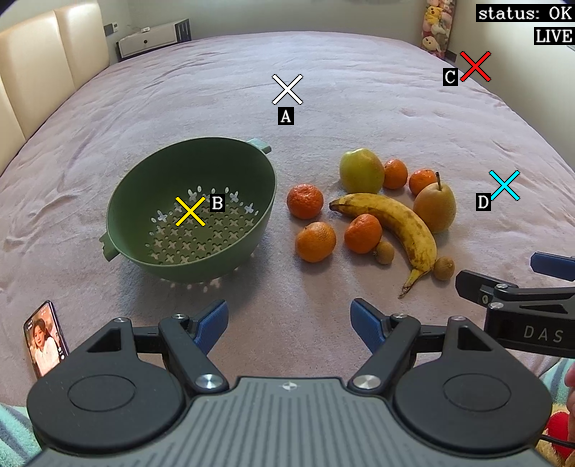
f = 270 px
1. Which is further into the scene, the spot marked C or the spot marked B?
spot marked C
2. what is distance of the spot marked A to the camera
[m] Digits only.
0.594
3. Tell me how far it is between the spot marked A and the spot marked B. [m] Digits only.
0.437
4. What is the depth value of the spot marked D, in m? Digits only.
0.381
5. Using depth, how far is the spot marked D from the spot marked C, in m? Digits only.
2.007
